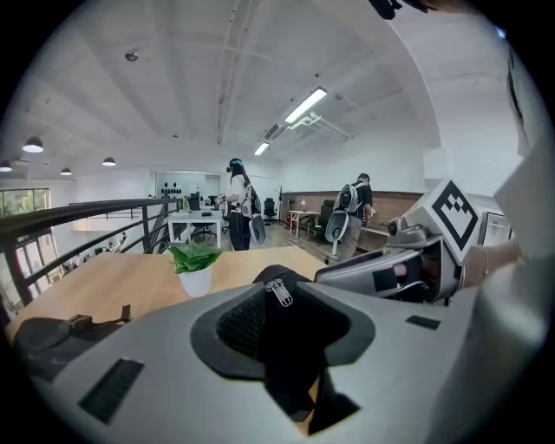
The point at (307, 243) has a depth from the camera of 3.4 m.
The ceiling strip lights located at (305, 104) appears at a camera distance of 1.9 m.
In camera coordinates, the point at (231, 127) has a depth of 3.7 m.
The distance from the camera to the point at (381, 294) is 0.1 m.
